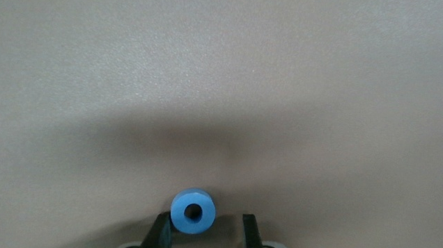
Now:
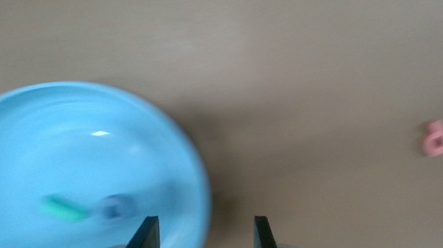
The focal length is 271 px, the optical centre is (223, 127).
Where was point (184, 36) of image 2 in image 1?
out of view
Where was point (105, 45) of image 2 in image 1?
out of view
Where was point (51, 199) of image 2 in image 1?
out of view
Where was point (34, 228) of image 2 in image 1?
out of view
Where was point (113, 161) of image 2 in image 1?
out of view
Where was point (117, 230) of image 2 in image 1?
out of view
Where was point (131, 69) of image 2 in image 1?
out of view
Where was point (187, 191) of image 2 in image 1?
out of view
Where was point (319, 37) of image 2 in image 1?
[55, 108]
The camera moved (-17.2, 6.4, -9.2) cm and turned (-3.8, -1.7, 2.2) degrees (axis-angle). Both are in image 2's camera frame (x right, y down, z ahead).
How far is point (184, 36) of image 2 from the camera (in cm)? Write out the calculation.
Same point in image 1: out of view, so can't triangulate
Estimated depth: about 22.4 cm
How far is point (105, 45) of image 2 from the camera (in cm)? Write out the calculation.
Same point in image 1: out of view, so can't triangulate
Estimated depth: about 21.6 cm
